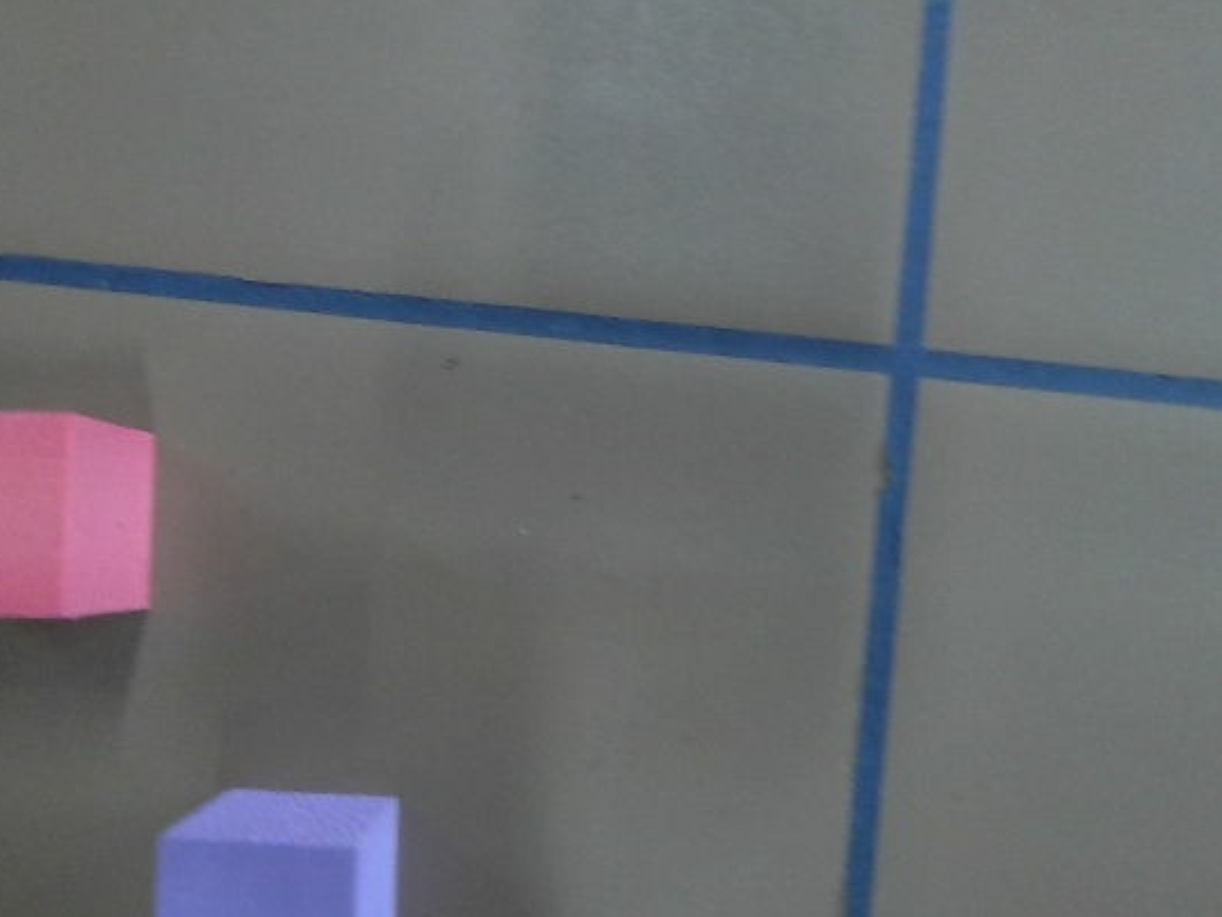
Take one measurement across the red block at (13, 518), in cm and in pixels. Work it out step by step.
Actual size ≈ 6.2 cm
Edges: (11, 617), (17, 412)
Size in pixels = sqrt((17 - 11)^2 + (617 - 412)^2) = 205 px
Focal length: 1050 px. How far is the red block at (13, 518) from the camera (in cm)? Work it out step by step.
Distance from the camera = focal length * actual size / size in pixels = 1050 * 6.2 / 205 = 31.8 cm
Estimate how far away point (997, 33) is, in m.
0.37
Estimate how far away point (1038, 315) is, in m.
0.37
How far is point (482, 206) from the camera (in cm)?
37.8
